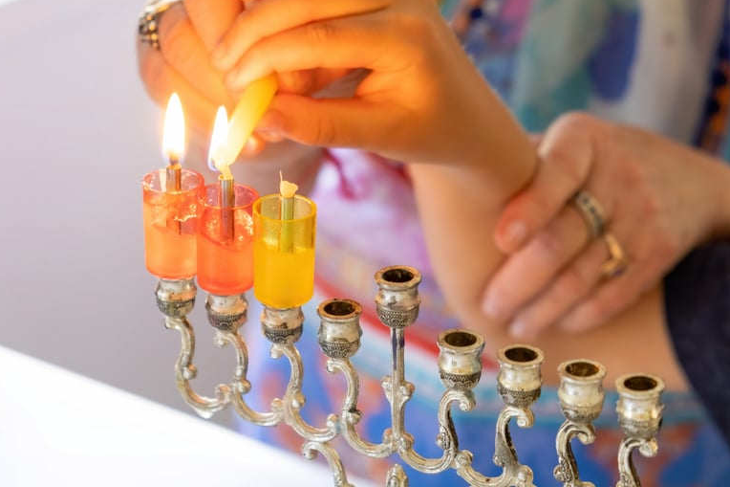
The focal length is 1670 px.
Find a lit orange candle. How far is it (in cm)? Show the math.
Position in the image: (224, 225)
Opposite edges: (222, 106), (227, 294)
Apparent size = sqrt((227 - 222)**2 + (294 - 106)**2) = 188 px
Actual size ~ 5.7 cm
Depth = focal length * actual size / apparent size = 1670 * 5.7 / 188 = 50.6 cm
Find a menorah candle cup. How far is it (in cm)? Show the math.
Position in the image: (284, 252)
Opposite edges: (280, 196), (284, 307)
Apparent size = sqrt((284 - 280)**2 + (307 - 196)**2) = 111 px
Actual size ~ 3.3 cm
Depth = focal length * actual size / apparent size = 1670 * 3.3 / 111 = 49.6 cm
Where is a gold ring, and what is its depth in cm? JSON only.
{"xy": [155, 17], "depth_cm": 62.7}
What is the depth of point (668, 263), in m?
0.747
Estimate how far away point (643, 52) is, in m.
0.828
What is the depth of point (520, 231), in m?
0.701
